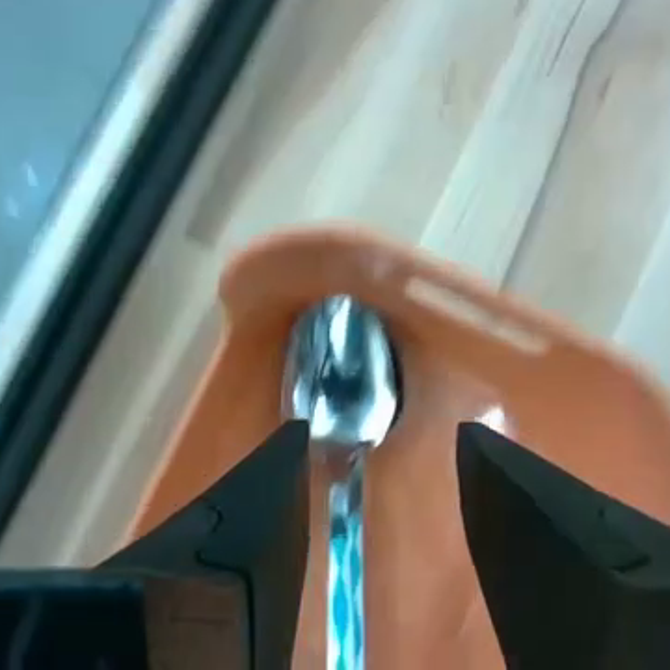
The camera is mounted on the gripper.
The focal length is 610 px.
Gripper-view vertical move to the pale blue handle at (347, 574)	Down.
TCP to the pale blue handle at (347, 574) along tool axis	0.083 m.
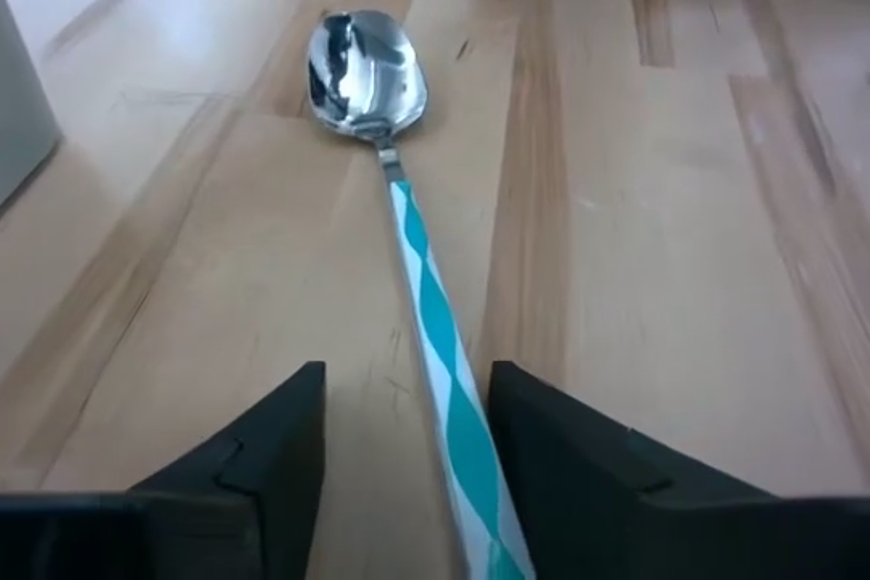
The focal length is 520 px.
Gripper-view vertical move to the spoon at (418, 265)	Up.
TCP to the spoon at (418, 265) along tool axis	0.024 m.
